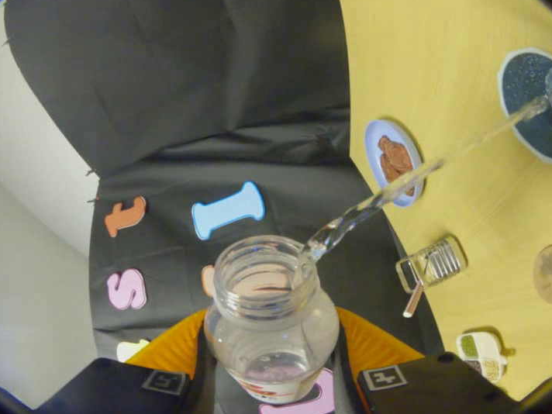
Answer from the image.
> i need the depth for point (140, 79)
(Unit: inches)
31 inches
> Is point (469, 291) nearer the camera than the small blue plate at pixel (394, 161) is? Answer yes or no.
yes
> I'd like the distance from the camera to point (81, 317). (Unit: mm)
1638 millimetres
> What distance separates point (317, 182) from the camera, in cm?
83 centimetres
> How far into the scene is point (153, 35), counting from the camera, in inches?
24 inches
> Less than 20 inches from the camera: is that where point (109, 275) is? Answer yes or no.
no
